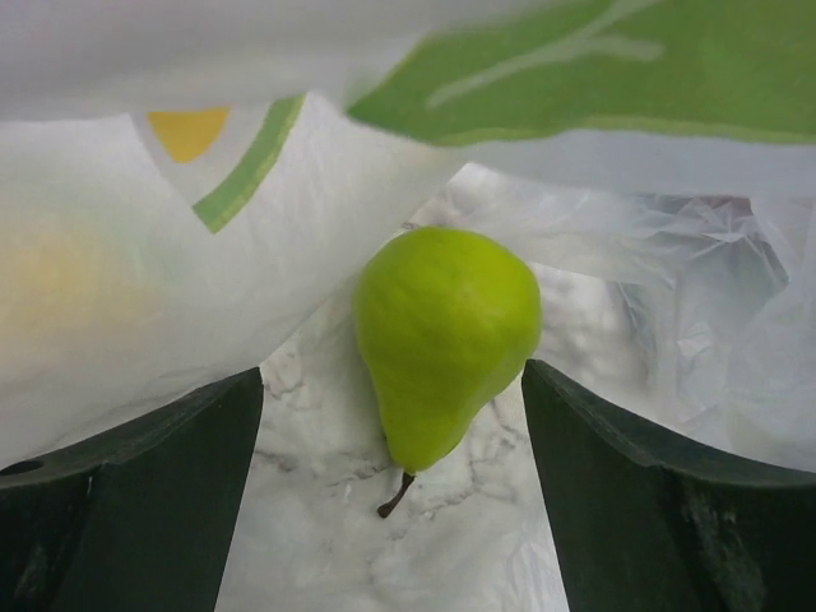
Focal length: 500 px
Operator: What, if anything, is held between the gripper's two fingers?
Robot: Nothing is held
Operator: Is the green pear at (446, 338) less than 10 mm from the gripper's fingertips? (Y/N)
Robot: N
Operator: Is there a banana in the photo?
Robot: No, there is no banana in view.
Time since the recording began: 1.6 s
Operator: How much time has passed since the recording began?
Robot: 1.6 seconds have passed since the recording began.
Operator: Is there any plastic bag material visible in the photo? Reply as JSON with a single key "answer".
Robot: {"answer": "yes"}
